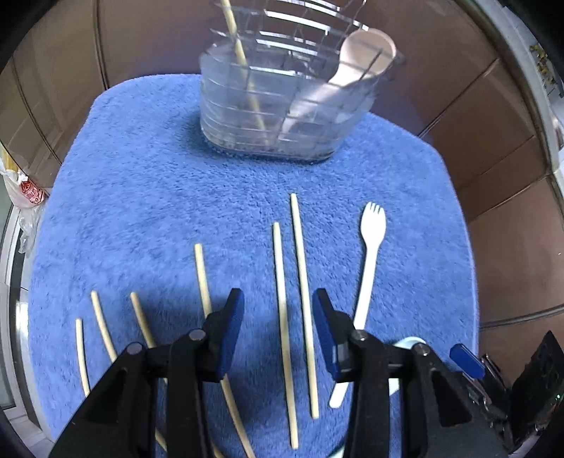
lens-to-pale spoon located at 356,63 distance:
98 millimetres
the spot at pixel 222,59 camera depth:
99 millimetres
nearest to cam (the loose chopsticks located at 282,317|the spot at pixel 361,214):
the loose chopsticks located at 282,317
